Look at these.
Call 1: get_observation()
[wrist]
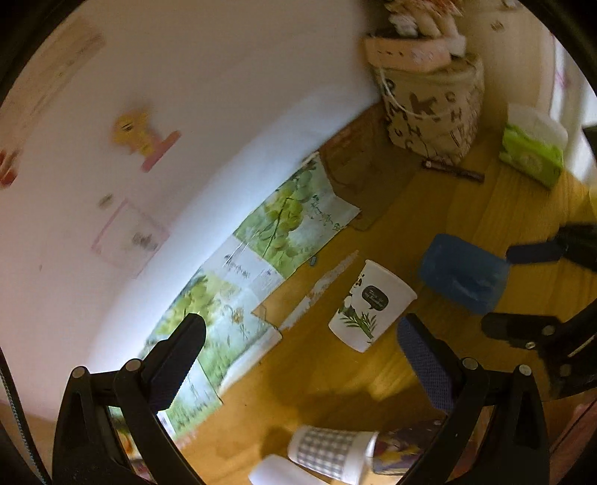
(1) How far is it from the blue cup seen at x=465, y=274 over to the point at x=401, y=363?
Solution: 12.3cm.
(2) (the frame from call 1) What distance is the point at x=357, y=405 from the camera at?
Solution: 21.9cm.
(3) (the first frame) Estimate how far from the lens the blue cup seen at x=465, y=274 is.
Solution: 19.2cm.
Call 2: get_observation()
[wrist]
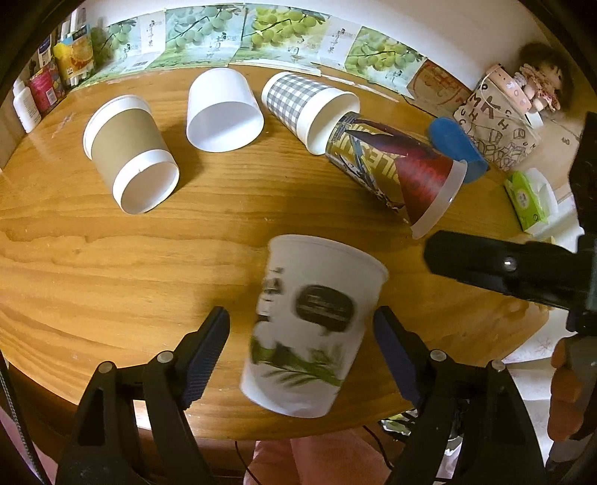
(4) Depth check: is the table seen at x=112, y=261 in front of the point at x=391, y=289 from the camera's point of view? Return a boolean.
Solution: True
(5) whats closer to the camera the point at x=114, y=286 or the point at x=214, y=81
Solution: The point at x=114, y=286.
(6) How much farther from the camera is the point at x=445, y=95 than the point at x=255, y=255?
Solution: 20.8cm.
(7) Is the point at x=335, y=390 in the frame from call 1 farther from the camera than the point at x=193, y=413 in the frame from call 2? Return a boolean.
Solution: True
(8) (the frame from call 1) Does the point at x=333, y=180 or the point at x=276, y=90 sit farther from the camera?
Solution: The point at x=333, y=180.
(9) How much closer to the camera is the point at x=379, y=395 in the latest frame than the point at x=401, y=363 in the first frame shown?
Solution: 7.7cm.
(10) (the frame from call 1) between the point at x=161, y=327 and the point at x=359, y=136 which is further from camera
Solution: The point at x=359, y=136.
